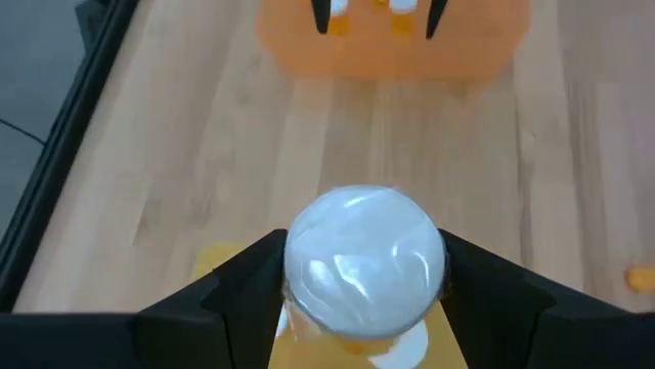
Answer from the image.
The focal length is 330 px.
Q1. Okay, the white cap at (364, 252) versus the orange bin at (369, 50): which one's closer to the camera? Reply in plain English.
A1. It's the white cap.

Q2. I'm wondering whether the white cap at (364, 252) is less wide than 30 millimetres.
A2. no

